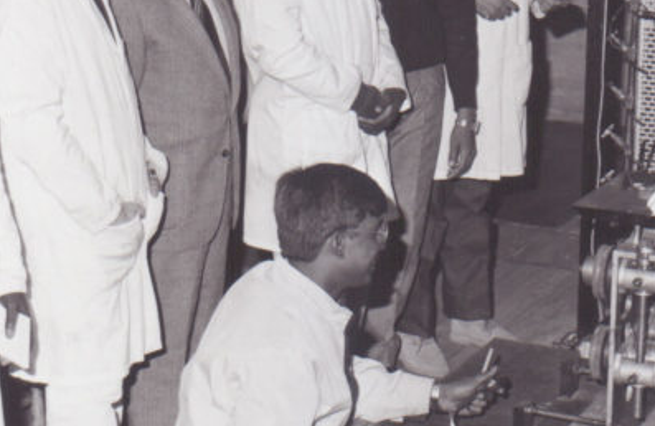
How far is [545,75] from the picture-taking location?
7580 mm

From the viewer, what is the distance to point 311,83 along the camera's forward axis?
3.95 m

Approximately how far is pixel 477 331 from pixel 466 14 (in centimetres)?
100

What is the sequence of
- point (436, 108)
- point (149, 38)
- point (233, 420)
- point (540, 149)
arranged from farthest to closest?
point (540, 149)
point (436, 108)
point (149, 38)
point (233, 420)

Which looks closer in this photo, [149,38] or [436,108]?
[149,38]

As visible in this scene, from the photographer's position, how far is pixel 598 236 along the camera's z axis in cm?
491

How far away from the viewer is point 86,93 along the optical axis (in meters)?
3.26

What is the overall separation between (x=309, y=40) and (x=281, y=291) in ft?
3.60

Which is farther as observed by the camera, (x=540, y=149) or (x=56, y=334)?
(x=540, y=149)

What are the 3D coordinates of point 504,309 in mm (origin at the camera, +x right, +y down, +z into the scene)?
(574, 315, 5279)

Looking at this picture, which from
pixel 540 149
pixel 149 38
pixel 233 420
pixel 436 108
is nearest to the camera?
pixel 233 420

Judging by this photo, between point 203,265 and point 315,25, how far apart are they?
0.66 meters

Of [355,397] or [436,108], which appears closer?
[355,397]

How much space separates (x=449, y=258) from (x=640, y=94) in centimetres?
76

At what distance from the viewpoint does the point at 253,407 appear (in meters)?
2.90

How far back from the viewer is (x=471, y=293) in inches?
193

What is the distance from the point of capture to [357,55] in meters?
4.11

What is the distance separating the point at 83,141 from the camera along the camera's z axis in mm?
3277

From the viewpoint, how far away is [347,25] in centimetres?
406

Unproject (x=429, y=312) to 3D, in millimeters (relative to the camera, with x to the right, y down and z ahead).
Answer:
(299, 292, 4759)

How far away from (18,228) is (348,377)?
720 mm

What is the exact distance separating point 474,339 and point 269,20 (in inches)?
55.5

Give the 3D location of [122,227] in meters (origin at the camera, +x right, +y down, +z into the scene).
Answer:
(-0.41, 0.03, 3.33)
